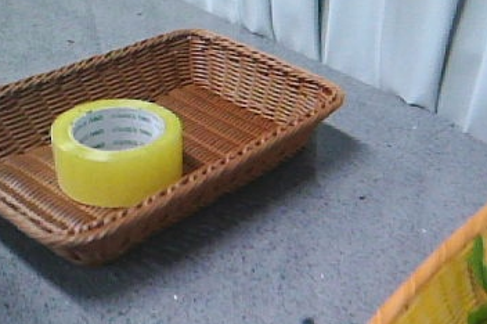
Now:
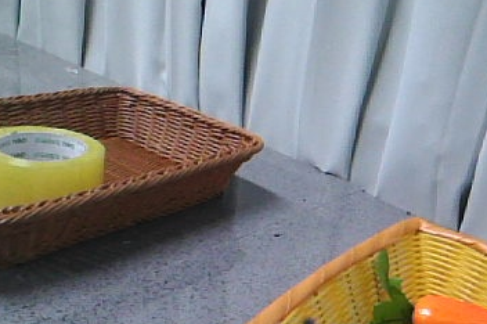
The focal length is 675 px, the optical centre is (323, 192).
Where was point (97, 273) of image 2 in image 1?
[185, 264]
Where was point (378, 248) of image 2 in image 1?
[472, 236]
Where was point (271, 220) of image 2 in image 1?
[356, 178]
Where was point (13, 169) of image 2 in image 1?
[92, 165]
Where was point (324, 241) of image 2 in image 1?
[412, 201]
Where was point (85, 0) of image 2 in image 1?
out of view
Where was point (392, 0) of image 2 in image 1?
out of view
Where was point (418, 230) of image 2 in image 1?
out of view
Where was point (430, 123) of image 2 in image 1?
out of view
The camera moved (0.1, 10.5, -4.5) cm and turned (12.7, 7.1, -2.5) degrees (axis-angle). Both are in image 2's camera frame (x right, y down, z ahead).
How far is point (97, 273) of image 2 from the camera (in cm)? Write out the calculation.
In image 1: (185, 264)
Lens distortion: small
With the camera's turn undone = (185, 264) rotated by (-12.7, -7.1, 2.5) degrees = (79, 419)
Shift in y = 419 - 273 = 146 px
Pixels from centre = 419 - 192 = 227 px
Depth = (focal length · move down - pixels from centre · move ahead) / shift = (675 · 10.5 - 227 · (-4.5)) / 146 = (7087.5 - (-1021.5)) / 146 = 8109 / 146 = 55.5 cm
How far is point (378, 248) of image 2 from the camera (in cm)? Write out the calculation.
In image 1: (472, 236)
Lens distortion: small
With the camera's turn undone = (472, 236) rotated by (-12.7, -7.1, 2.5) degrees = (385, 394)
Shift in y = 394 - 248 = 146 px
Pixels from centre = 394 - 192 = 202 px
Depth = (focal length · move down - pixels from centre · move ahead) / shift = (675 · 10.5 - 202 · (-4.5)) / 146 = (7087.5 - (-909)) / 146 = 7996.5 / 146 = 54.8 cm
